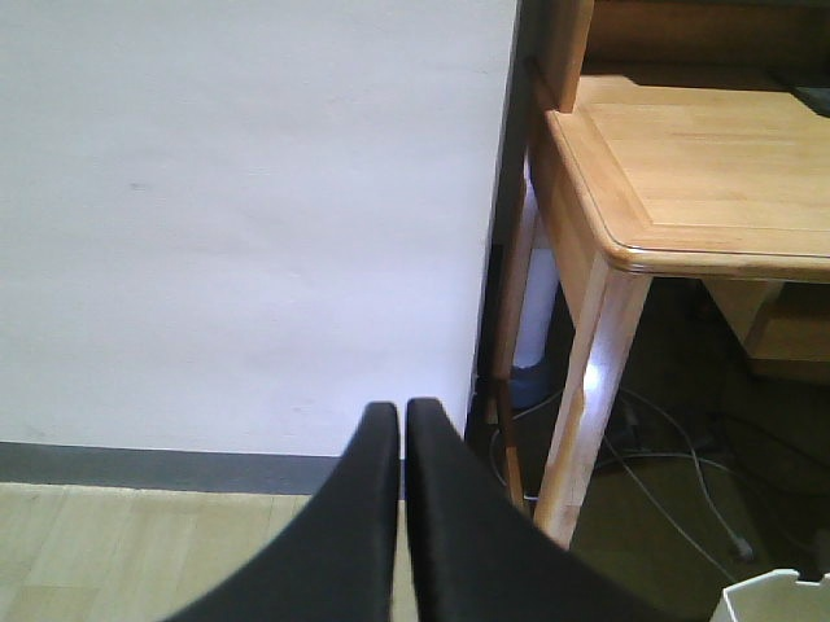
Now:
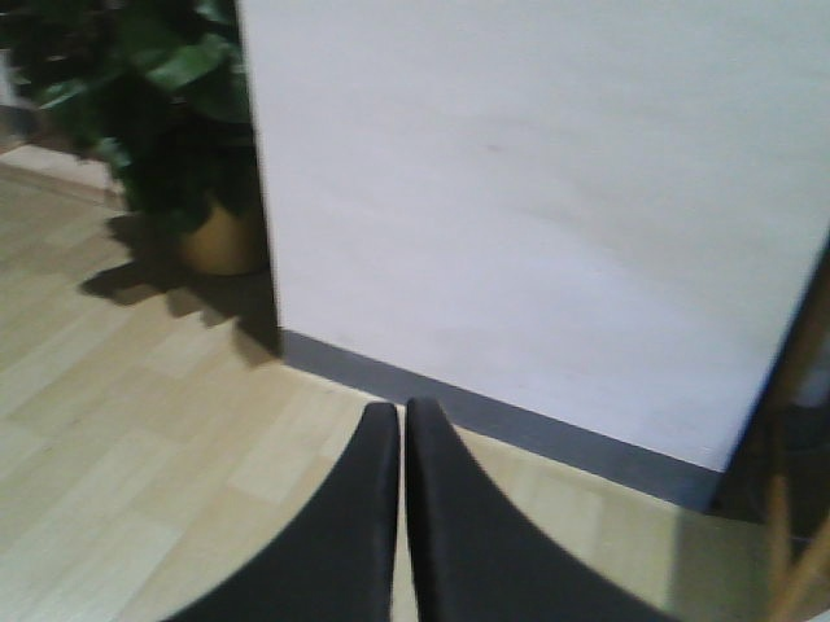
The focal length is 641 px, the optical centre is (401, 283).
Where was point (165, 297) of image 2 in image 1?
out of view
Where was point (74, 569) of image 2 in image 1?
out of view
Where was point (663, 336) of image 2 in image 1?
[371, 346]
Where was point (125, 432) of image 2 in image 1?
out of view
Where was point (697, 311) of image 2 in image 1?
[394, 316]
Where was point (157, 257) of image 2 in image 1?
out of view
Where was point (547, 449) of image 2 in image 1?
[298, 484]
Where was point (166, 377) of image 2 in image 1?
out of view
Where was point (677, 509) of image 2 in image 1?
hidden
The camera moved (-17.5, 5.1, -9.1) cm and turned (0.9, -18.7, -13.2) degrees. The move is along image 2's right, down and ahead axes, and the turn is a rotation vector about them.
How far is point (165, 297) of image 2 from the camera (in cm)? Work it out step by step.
In image 1: out of view, so can't triangulate
Depth by eye ≈ 171.4 cm
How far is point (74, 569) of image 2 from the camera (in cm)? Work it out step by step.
In image 1: out of view, so can't triangulate
Depth by eye ≈ 108.0 cm
